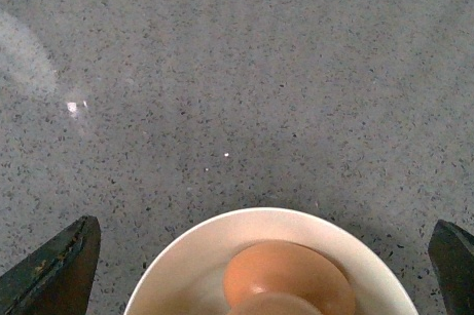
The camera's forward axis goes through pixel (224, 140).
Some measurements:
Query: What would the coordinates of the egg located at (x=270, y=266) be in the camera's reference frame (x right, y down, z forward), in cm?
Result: (2.0, 5.3, 17.2)
